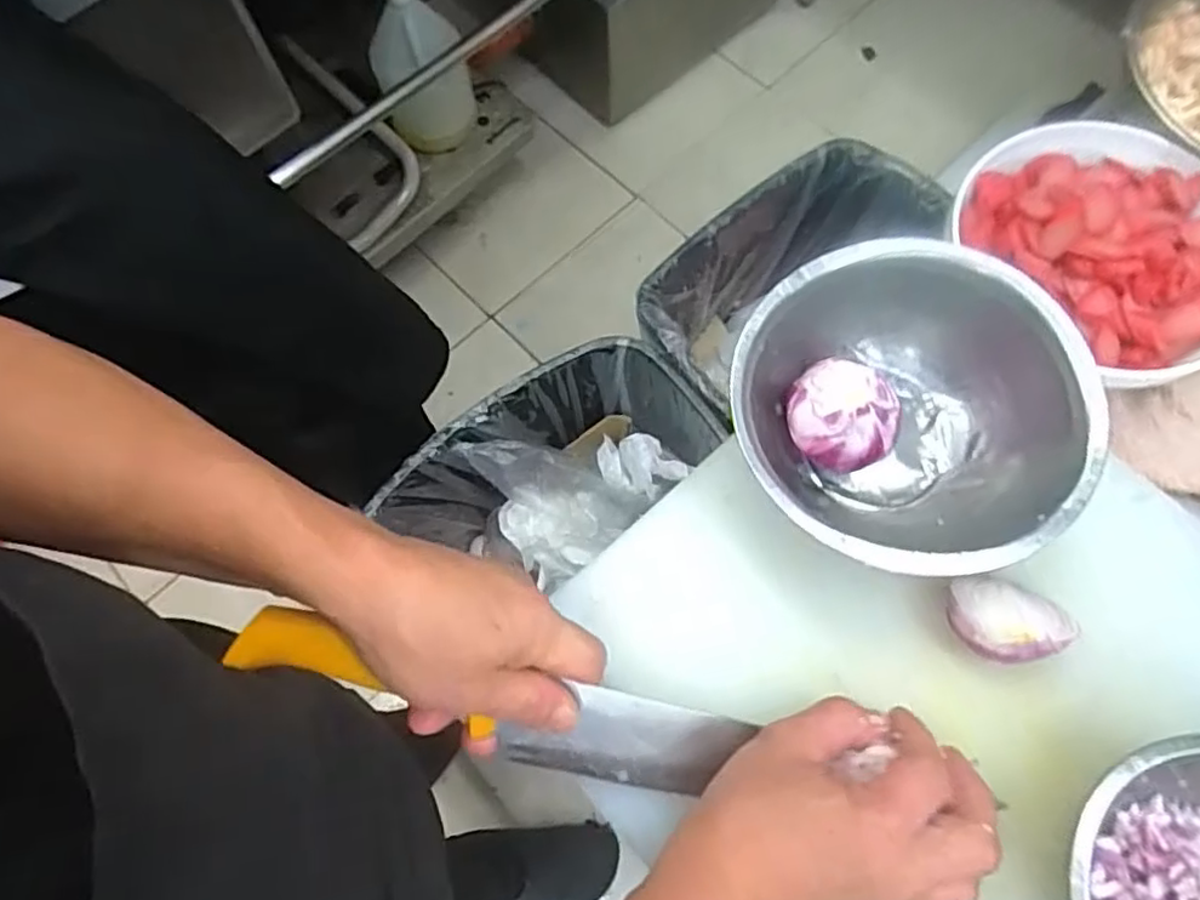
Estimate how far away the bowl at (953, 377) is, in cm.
38.9
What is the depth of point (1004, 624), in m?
0.359
